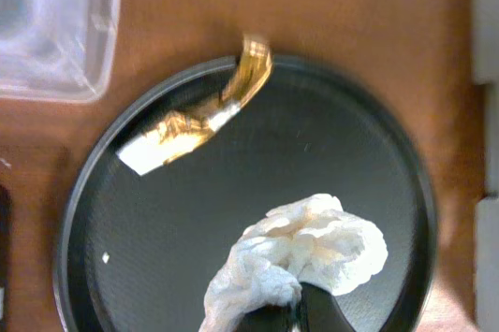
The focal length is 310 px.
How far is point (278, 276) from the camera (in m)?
0.077
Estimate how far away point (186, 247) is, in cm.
27.9
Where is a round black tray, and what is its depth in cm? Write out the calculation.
Location: (372, 164)
Endpoints: (71, 193), (432, 193)
Apparent size = 432 - 71 = 361 px
Physical size ≈ 35.8 cm
Distance from the camera = focal length × physical size / apparent size = 310 × 35.8 / 361 = 30.7 cm
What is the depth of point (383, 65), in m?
0.355
